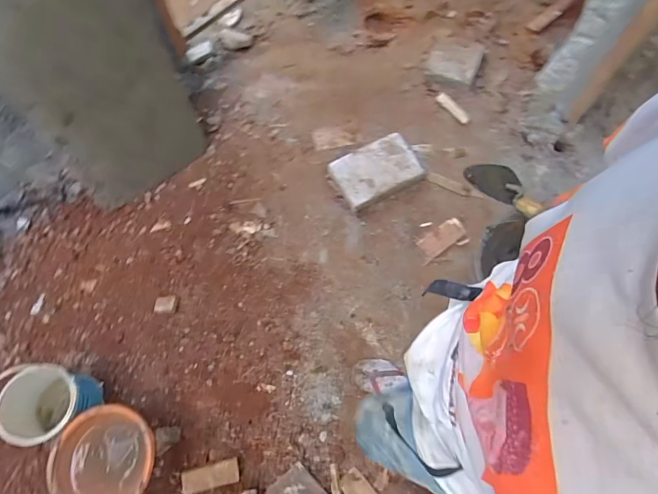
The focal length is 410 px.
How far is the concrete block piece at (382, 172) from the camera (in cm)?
150.9
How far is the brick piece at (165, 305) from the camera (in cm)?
131.4
